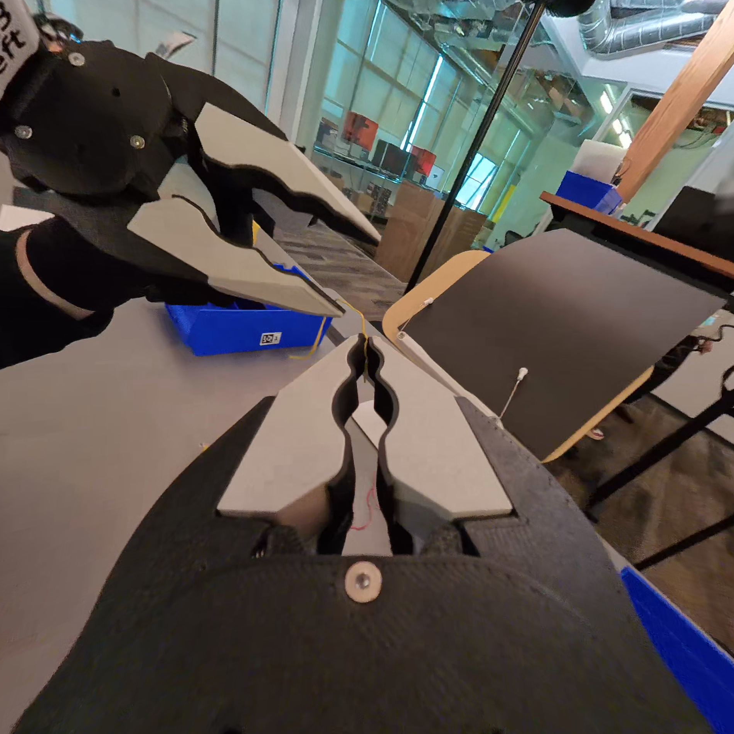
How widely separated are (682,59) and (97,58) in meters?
4.457

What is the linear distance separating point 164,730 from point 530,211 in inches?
205.30

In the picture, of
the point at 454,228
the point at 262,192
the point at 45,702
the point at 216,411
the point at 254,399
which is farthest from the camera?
the point at 454,228

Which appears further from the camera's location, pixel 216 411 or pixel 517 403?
pixel 216 411

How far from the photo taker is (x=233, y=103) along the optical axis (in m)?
0.150

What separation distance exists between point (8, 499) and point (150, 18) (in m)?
5.408

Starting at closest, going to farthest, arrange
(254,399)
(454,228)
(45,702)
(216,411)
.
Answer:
(45,702)
(216,411)
(254,399)
(454,228)

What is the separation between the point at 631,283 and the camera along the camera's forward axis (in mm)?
501

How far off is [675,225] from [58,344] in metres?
1.945

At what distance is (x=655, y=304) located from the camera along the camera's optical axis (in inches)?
18.06

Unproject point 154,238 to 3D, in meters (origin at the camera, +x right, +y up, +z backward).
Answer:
(-0.096, 0.058, -0.141)

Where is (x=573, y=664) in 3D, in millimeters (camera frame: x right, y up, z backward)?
(28, -40, -41)

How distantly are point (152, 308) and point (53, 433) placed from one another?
316mm

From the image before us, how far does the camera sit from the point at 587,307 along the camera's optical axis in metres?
0.463

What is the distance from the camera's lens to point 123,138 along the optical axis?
0.137m

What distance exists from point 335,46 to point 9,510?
5.867 m

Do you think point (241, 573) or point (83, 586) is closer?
point (241, 573)

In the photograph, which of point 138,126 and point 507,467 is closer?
point 507,467

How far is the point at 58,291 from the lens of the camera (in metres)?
0.199

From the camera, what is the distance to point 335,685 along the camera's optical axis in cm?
3.9

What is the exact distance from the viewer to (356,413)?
0.578 m

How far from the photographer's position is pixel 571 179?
4.597ft

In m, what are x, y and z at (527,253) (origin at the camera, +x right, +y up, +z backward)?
(0.283, 0.199, -0.547)
